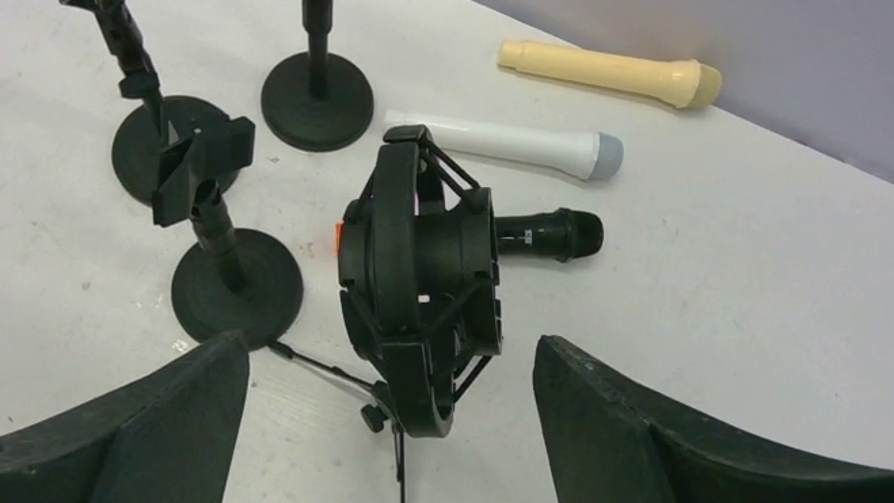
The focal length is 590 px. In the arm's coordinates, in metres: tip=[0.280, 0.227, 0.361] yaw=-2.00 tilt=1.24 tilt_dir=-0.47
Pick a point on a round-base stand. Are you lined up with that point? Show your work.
Round-base stand: at (319, 125)
Where the gripper would land if lowered vertically: (385, 351)
Offset right in the image ~ -0.034 m
Offset up in the image ~ 0.293 m
Image right, in the arm's axes = (cos(yaw), sin(yaw)) = (cos(-2.00), sin(-2.00)) = (-0.416, -0.909)
Image up, in the arm's axes = (-sin(yaw), cos(yaw)) = (0.909, -0.416)
Move = offset right * image right + offset up * image up = -0.034 * (-0.416, -0.909) + 0.293 * (0.909, -0.416) = (0.280, -0.091) m
New position = tip + move = (0.280, 0.227) + (0.280, -0.091) = (0.560, 0.136) m
Distance to move = sqrt(0.280**2 + (-0.091)**2) = 0.294 m
Lined up (within 0.02 m)? 0.294 >= 0.02, so no
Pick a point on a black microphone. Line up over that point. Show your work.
Black microphone: at (563, 233)
Where the gripper would land if lowered vertically: (385, 351)
Offset right in the image ~ 0.186 m
Offset up in the image ~ 0.178 m
Image right, in the arm's axes = (cos(yaw), sin(yaw)) = (cos(-2.00), sin(-2.00)) = (-0.416, -0.909)
Image up, in the arm's axes = (-sin(yaw), cos(yaw)) = (0.909, -0.416)
Move = offset right * image right + offset up * image up = 0.186 * (-0.416, -0.909) + 0.178 * (0.909, -0.416) = (0.084, -0.243) m
New position = tip + move = (0.280, 0.227) + (0.084, -0.243) = (0.364, -0.016) m
Distance to move = sqrt(0.084**2 + (-0.243)**2) = 0.257 m
Lined up before the move (within 0.02 m)? 0.257 >= 0.02, so no
